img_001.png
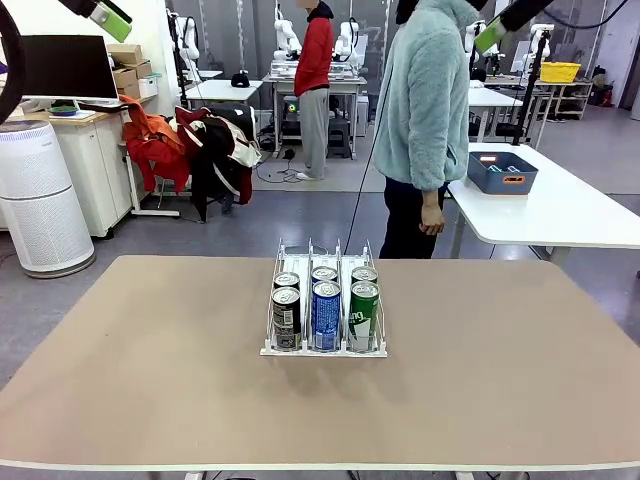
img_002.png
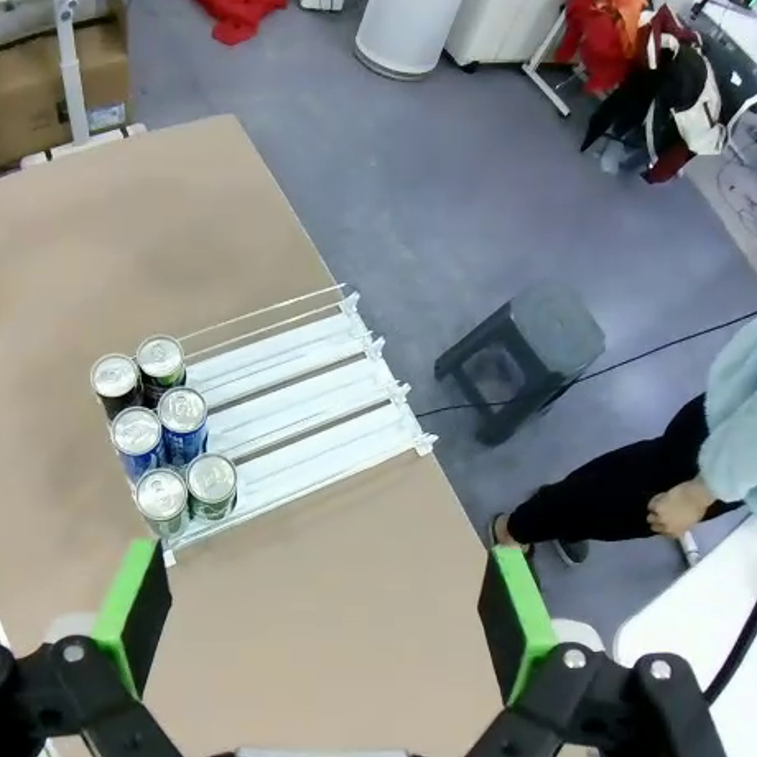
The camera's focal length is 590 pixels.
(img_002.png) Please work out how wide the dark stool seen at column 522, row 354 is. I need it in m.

About 0.297 m

